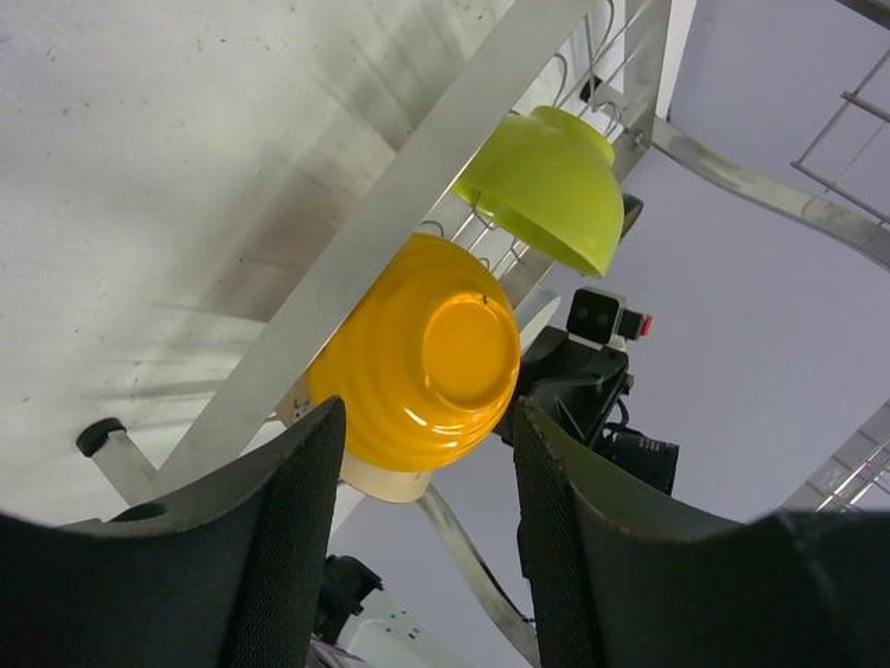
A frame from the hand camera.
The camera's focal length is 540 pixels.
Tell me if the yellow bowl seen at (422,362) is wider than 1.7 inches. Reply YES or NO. YES
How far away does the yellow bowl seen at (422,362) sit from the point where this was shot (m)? 0.23
